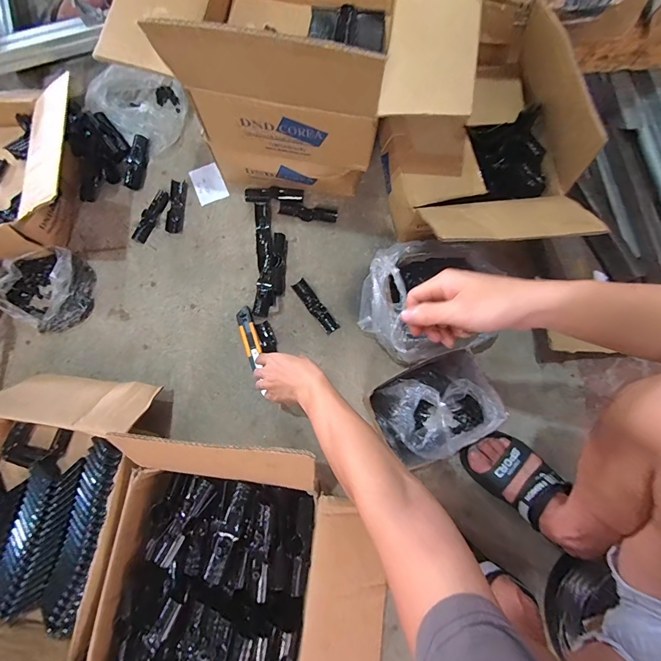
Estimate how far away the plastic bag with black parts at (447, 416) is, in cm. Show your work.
Edges: (385, 438), (487, 380)
Actual size ≈ 21.2 cm
Apparent size = √((487 − 385)² + (438 − 380)²) = 117 px
Focal length ≈ 350 px
Depth = focal length × actual size ÷ apparent size = 350 × 21.2 ÷ 117 = 63.4 cm
